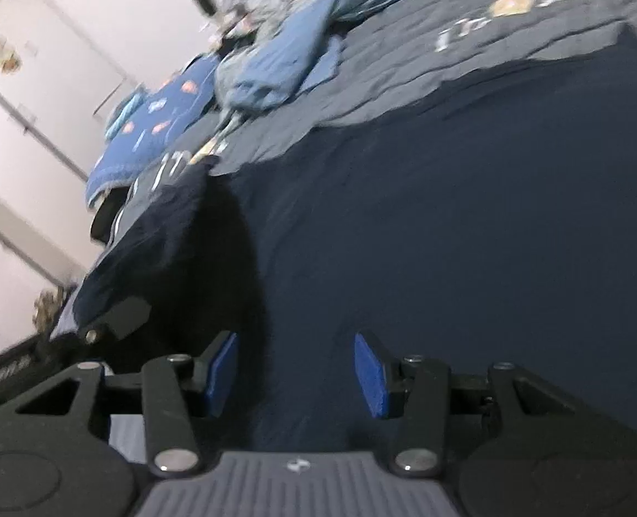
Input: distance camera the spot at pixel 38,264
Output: The depth is 187.9 cm.
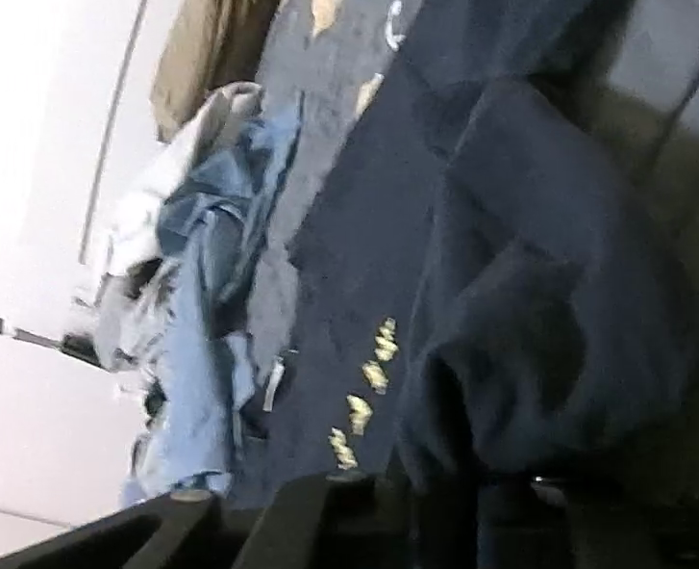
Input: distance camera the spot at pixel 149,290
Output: The depth is 105.2 cm.
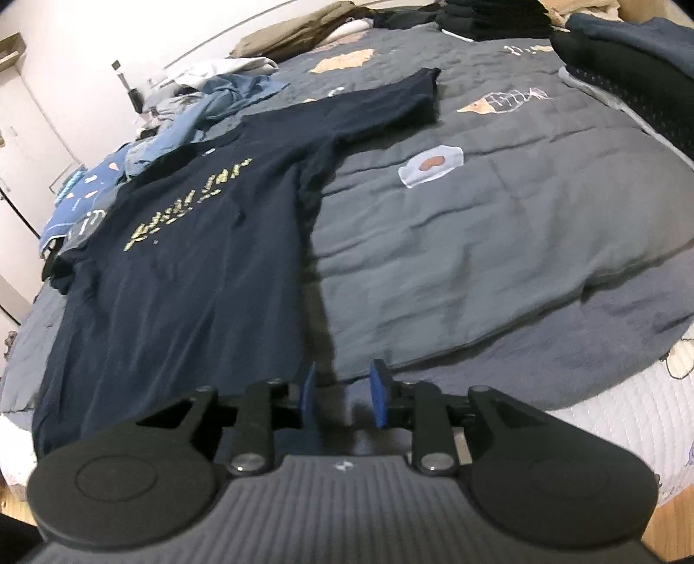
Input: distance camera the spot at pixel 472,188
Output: The depth is 23.8 cm.
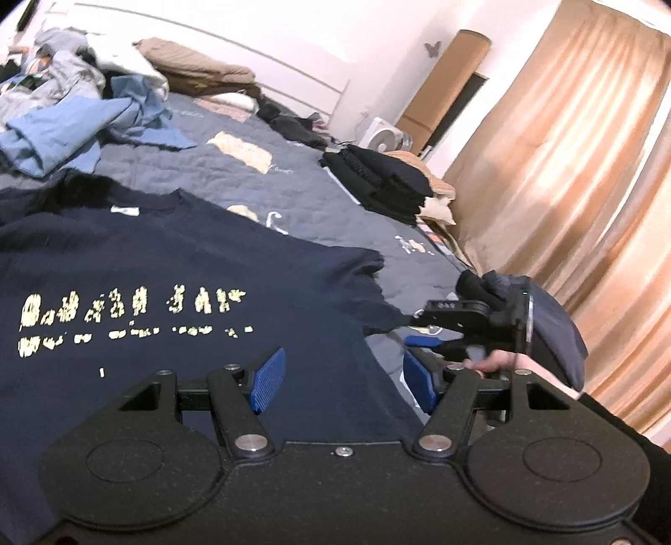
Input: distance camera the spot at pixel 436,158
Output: The depth is 191.3 cm.
